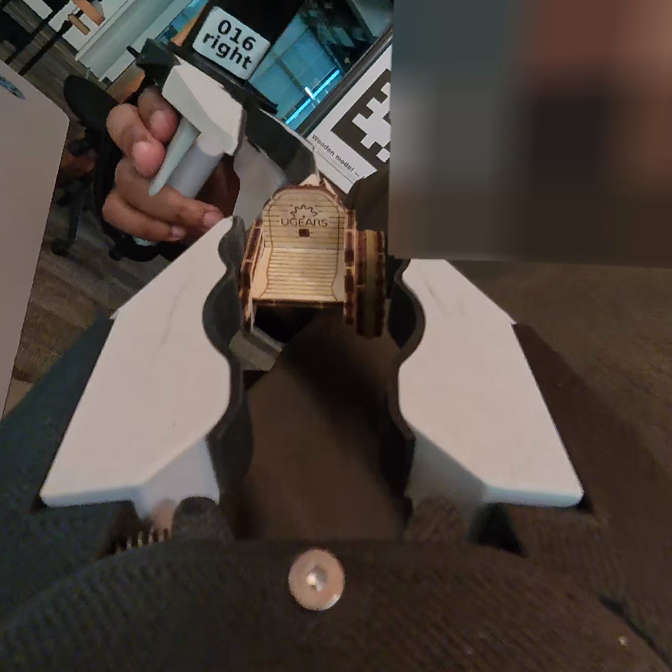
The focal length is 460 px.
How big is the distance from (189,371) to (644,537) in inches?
2.73

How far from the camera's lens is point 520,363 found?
0.280 ft

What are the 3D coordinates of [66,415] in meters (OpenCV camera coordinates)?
(-0.042, 0.012, 0.075)

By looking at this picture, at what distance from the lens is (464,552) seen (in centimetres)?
5.8

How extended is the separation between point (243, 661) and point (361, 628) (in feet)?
0.039

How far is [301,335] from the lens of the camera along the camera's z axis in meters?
0.343

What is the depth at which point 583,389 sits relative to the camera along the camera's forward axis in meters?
0.082

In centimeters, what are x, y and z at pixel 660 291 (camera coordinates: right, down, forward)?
(14.7, -2.3, 21.3)

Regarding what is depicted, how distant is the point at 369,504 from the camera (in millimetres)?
232

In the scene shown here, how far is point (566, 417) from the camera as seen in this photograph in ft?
0.253

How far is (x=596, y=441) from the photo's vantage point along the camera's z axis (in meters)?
0.074

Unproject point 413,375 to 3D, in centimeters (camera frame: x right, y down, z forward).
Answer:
(1.3, 0.6, 8.3)

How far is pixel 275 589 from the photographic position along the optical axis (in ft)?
0.178

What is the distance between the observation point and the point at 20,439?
7.1cm
